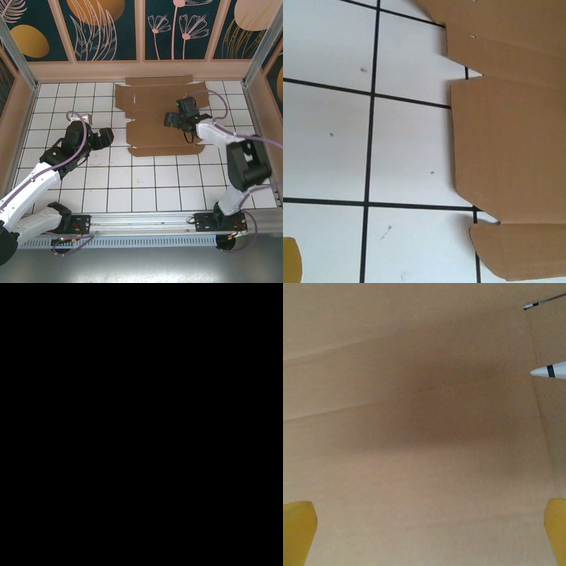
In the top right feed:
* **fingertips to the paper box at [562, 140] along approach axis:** 27 centimetres
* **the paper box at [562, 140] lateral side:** right
